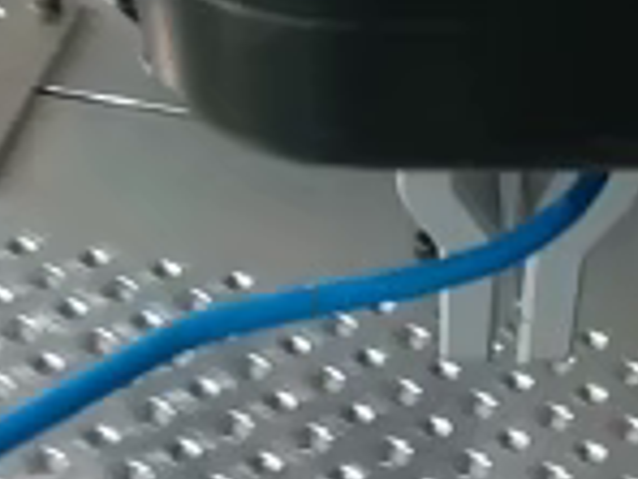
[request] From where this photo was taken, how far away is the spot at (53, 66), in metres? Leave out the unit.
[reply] 0.428
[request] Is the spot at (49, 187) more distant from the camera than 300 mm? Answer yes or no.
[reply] Yes
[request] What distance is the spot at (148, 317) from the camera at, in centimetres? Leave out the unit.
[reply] 35.1
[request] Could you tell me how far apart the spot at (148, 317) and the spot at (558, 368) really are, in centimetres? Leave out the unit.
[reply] 11.0
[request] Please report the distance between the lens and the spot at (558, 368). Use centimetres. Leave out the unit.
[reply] 34.6
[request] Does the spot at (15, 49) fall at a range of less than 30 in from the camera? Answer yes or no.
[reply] Yes
